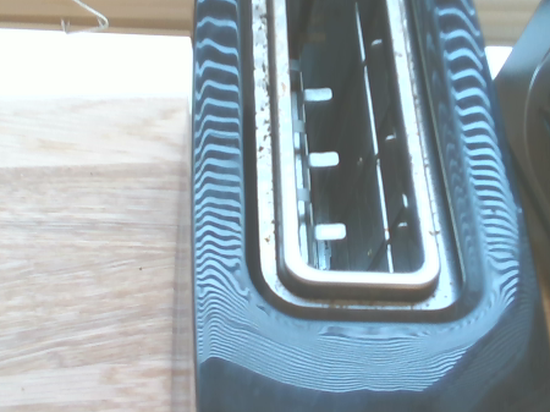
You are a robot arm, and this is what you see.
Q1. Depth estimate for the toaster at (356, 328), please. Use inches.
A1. 6.5 inches

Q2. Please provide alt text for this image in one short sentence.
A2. A dark toaster with a long slot is seen from above next to a pale wooden surface.

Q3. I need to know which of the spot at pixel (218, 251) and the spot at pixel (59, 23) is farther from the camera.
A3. The spot at pixel (59, 23)

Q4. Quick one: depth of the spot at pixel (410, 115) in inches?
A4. 8.0 inches

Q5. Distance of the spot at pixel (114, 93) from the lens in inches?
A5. 14.4 inches

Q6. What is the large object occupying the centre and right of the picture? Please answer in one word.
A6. Toaster

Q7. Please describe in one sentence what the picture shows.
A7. The picture shows a close view from above of a dark, glossy toaster with a long metal-rimmed slot, standing beside a light wood-grain surface.

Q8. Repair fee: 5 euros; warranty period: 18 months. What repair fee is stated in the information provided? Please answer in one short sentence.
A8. The stated repair fee is 5 euros.

